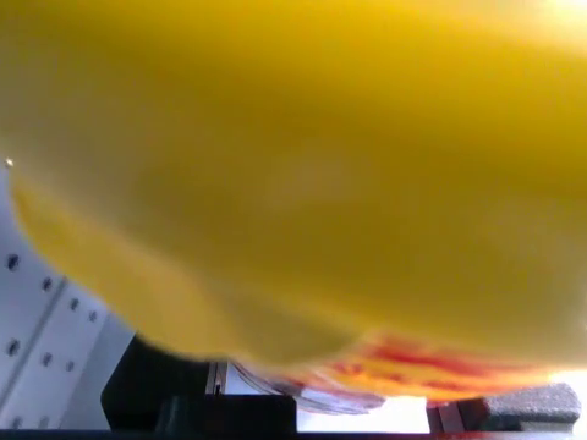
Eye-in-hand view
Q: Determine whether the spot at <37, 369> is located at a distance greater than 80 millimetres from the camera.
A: yes
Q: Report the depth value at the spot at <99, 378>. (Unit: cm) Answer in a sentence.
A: The distance from the camera to the spot at <99, 378> is 18.7 centimetres.
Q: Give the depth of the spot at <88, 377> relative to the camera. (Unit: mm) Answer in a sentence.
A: The spot at <88, 377> is at a depth of 184 millimetres.
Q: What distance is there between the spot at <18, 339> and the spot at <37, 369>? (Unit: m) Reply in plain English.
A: Straight-line distance, the spot at <18, 339> to the spot at <37, 369>: 0.020 metres.
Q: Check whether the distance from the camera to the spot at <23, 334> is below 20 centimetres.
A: yes
